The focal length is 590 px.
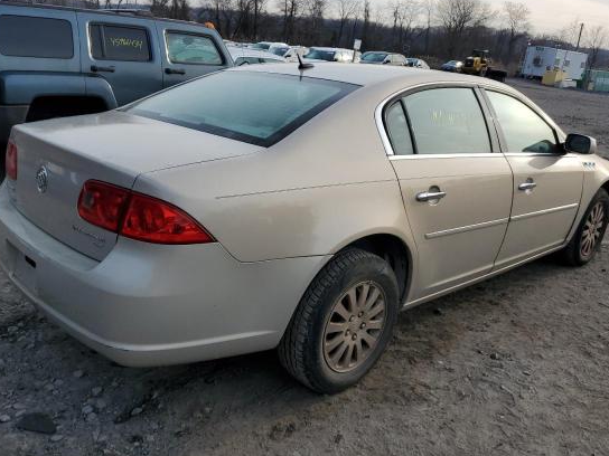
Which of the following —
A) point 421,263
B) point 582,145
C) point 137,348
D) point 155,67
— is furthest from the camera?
point 155,67

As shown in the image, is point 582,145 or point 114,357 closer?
point 114,357

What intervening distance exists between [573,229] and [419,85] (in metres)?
2.21

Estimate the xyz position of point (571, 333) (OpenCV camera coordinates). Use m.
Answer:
(1.71, 0.68, 3.84)

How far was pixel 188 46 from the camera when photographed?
24.1 ft

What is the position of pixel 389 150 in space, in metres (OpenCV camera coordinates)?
(0.42, -0.39, 2.96)

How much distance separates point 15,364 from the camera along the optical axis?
9.62 ft

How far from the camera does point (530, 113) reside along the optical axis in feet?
13.7

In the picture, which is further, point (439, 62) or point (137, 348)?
point (439, 62)

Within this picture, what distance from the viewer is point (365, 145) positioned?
9.37 feet

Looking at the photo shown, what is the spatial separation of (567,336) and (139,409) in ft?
8.67

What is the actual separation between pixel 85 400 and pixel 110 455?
0.41m

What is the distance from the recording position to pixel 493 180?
138 inches

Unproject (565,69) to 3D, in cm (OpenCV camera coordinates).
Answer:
(2702, -1639, 6142)

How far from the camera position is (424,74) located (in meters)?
3.40

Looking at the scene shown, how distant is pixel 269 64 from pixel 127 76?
11.0 ft

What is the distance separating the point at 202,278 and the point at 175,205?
306mm

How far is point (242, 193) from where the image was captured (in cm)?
232

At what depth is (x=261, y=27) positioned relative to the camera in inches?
2739

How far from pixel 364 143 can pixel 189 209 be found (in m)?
1.03

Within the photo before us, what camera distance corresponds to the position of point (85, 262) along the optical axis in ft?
7.74

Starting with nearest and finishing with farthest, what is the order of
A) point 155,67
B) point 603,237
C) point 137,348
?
point 137,348, point 603,237, point 155,67

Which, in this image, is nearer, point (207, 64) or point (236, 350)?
point (236, 350)
